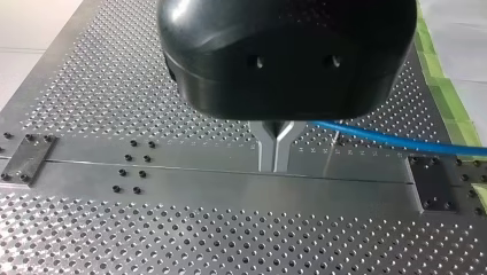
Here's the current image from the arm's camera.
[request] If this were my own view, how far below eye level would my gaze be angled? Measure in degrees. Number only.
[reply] 48
